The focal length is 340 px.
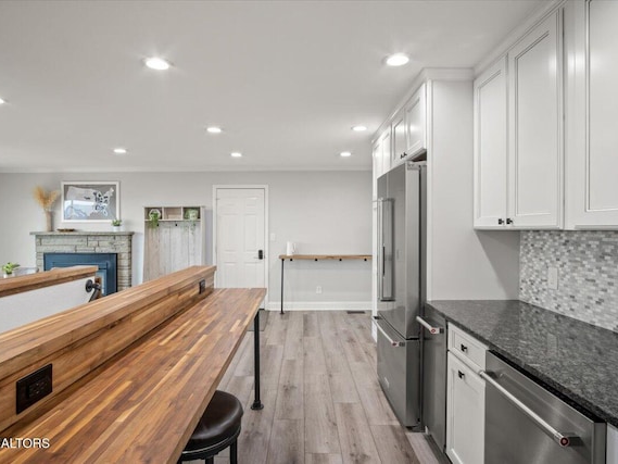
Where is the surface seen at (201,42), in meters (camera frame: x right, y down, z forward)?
(-0.59, -1.04, 1.84)

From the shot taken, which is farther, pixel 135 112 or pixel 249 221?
pixel 249 221

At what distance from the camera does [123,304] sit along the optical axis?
4.52ft

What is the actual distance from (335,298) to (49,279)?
4195 millimetres

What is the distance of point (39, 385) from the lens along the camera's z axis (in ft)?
2.89

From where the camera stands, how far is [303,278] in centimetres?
561

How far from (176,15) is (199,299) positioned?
1.72 meters

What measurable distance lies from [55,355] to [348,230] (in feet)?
16.1

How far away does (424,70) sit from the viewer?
2204 mm

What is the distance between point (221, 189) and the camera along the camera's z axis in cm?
560

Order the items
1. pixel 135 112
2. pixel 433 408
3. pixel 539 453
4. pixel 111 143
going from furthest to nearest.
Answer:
pixel 111 143 → pixel 135 112 → pixel 433 408 → pixel 539 453

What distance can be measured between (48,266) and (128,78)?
4640mm

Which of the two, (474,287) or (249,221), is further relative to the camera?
(249,221)

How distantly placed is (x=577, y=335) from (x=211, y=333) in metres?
1.66

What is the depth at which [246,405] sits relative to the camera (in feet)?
8.56

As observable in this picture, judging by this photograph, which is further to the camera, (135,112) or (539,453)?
(135,112)

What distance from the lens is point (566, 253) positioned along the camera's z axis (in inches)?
74.0

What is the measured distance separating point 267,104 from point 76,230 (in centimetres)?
454

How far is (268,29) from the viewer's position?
1738mm

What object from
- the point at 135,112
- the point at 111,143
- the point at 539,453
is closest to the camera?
the point at 539,453

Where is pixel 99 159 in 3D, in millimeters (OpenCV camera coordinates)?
(-3061, -1062, 4851)

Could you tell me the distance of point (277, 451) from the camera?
2.08 m

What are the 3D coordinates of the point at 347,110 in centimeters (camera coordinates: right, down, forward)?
(32, -105, 294)
